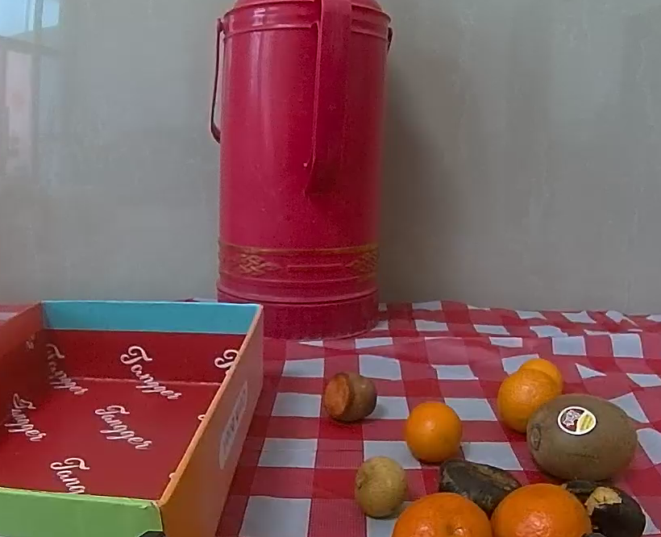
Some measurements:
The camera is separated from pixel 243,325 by 15.3 in.
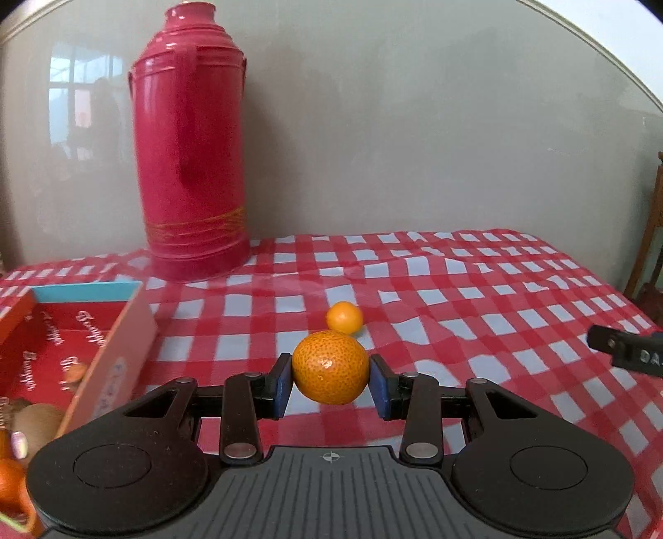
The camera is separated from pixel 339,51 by 14.8 in.
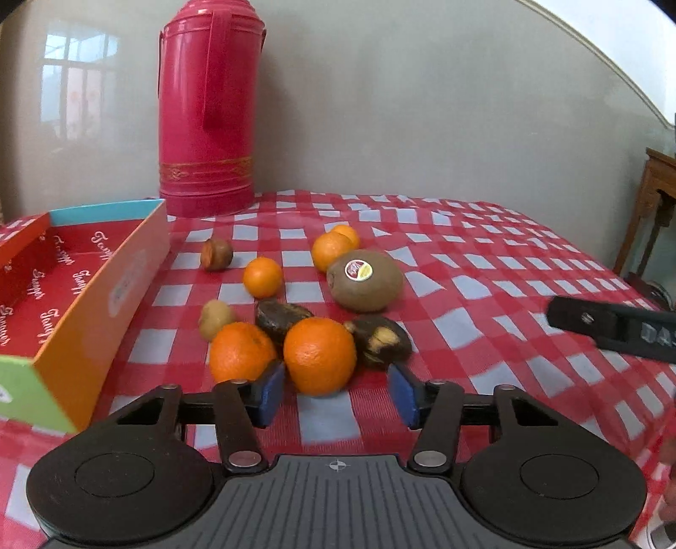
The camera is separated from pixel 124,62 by 13.4 in.
